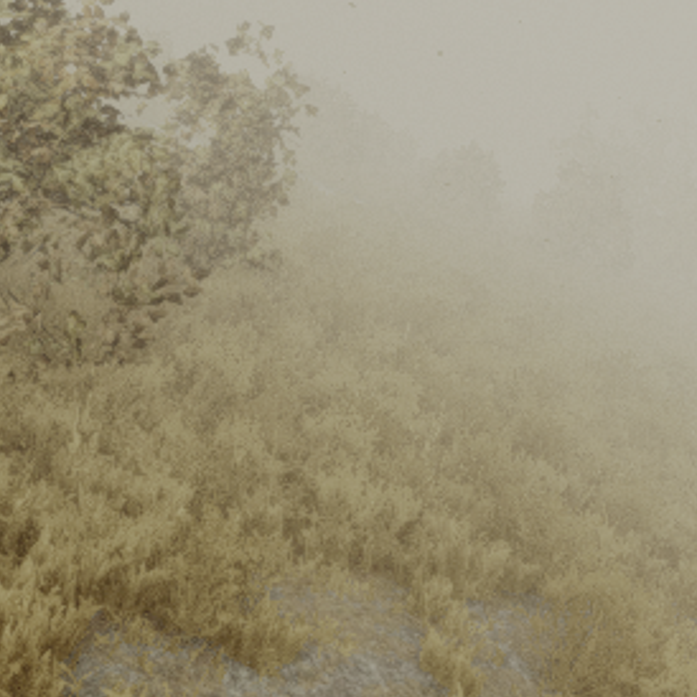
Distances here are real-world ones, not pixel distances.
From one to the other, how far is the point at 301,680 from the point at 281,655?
0.16 metres

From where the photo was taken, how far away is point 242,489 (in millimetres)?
5856

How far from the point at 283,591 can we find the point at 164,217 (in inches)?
109

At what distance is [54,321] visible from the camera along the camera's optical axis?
21.8ft

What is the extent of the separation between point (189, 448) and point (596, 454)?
4459 millimetres

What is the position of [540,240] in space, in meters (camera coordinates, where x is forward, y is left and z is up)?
(28.09, -6.87, 3.90)

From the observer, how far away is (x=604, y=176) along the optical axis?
25.5m

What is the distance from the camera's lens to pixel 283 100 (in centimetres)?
976

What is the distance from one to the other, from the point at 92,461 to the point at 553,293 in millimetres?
14142

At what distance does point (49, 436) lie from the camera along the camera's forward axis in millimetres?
5695

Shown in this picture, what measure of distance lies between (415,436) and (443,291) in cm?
626

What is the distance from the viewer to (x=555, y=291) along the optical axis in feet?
60.1

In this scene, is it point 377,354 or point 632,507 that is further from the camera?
point 377,354

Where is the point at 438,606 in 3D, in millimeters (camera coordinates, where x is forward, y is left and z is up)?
(5413, -600, -1532)

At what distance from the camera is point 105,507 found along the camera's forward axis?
4868 millimetres

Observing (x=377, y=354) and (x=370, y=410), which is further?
(x=377, y=354)

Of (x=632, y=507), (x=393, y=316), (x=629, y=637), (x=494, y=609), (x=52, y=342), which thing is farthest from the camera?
(x=393, y=316)

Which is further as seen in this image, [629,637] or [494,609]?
[494,609]

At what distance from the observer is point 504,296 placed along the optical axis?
53.6ft

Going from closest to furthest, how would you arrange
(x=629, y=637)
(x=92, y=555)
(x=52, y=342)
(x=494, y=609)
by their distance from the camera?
(x=92, y=555) → (x=629, y=637) → (x=494, y=609) → (x=52, y=342)

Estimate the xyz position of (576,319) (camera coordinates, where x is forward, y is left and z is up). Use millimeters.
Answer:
(16878, -4837, 674)

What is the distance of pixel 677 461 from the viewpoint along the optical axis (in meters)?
9.44

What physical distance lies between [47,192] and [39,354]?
1.24 m
